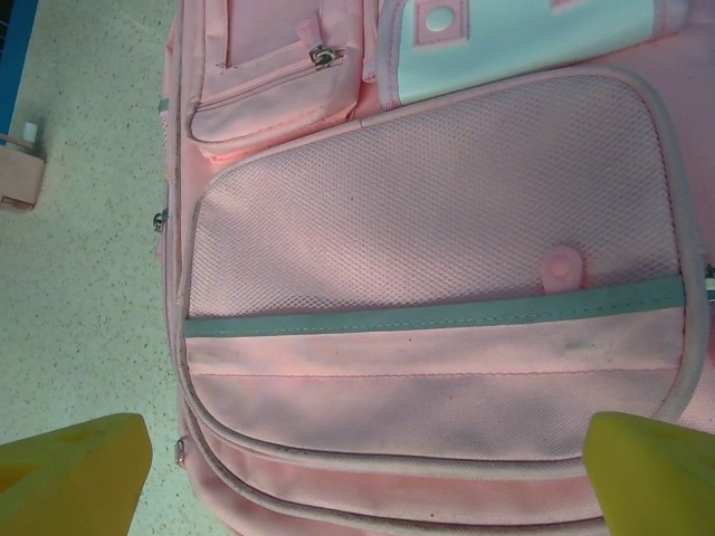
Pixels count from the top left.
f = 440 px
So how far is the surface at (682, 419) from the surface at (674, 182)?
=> About 0.077 m.
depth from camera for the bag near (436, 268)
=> About 0.175 m.
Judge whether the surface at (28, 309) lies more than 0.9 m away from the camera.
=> No.
